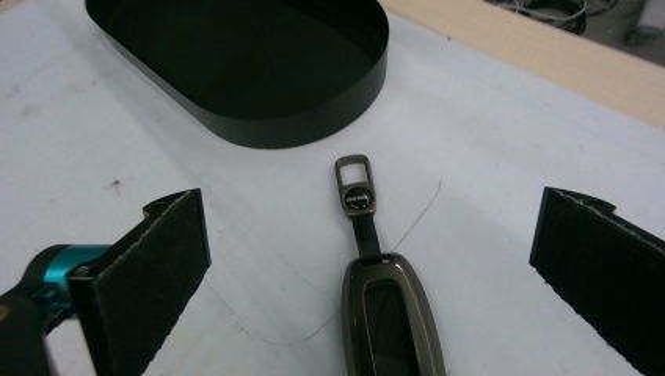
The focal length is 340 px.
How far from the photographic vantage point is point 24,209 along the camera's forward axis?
0.730 ft

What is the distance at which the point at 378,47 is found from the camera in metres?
0.25

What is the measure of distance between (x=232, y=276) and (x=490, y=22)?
290mm

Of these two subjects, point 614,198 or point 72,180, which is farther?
point 72,180

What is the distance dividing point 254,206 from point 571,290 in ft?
0.54

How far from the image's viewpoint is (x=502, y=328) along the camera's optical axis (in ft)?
0.52

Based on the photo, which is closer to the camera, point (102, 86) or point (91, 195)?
point (91, 195)

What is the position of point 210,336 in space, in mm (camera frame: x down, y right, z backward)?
(74, -60, -169)

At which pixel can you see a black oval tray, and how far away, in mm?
(314, 124), 210 mm

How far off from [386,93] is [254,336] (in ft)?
0.57

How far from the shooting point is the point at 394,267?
16.1 centimetres

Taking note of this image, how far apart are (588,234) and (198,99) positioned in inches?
9.87

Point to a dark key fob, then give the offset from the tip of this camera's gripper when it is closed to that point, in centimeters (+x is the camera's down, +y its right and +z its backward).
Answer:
(389, 321), offset (5.3, 1.7, -3.7)

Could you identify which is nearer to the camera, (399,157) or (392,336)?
(392,336)

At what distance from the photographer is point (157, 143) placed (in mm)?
238

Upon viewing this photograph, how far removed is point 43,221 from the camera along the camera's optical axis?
216mm

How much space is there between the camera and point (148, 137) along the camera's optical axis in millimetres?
242

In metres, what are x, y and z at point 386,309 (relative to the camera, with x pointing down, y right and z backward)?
(0.055, 0.024, -0.152)

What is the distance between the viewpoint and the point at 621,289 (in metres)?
0.07
